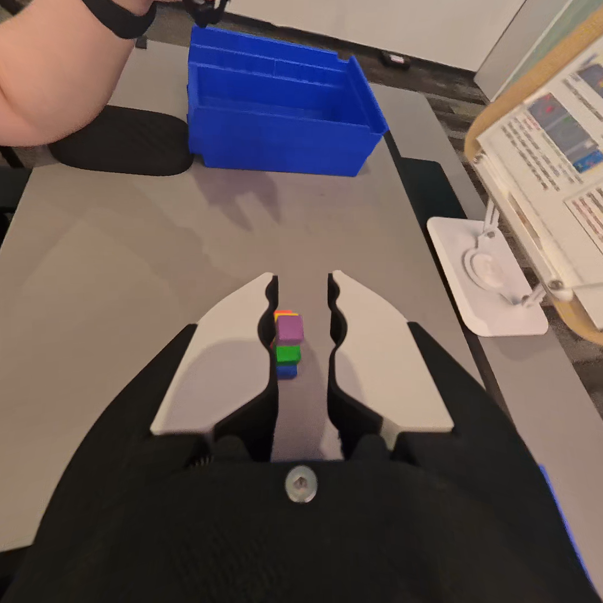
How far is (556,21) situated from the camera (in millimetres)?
2065

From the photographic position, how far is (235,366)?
8.0cm

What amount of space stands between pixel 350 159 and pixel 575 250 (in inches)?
12.95

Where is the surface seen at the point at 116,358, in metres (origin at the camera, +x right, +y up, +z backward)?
(-0.191, -0.057, -0.295)

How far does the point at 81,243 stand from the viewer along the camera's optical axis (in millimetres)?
337

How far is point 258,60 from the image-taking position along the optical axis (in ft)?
1.53

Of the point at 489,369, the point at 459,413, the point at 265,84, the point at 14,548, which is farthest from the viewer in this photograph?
the point at 265,84

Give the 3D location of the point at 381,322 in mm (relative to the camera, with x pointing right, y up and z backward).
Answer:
(28, -7, -95)

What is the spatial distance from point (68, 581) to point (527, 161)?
0.47 m

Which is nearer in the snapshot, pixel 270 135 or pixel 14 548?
pixel 14 548

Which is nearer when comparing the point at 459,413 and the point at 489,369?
the point at 459,413

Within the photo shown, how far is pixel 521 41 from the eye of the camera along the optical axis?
2271mm

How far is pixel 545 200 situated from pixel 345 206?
26.2 cm

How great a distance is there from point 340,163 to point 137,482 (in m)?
0.50

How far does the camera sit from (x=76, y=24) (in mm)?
232

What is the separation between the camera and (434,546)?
0.145 ft

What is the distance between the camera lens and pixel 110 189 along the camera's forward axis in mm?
378

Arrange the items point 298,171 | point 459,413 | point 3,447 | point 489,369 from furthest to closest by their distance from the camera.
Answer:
point 298,171 > point 489,369 > point 3,447 > point 459,413

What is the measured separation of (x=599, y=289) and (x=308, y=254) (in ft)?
1.05

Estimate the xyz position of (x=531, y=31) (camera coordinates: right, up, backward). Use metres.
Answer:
(1.945, 2.289, -2.196)

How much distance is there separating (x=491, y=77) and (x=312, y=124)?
3.43 meters

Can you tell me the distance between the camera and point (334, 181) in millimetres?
486

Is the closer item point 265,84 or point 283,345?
point 283,345
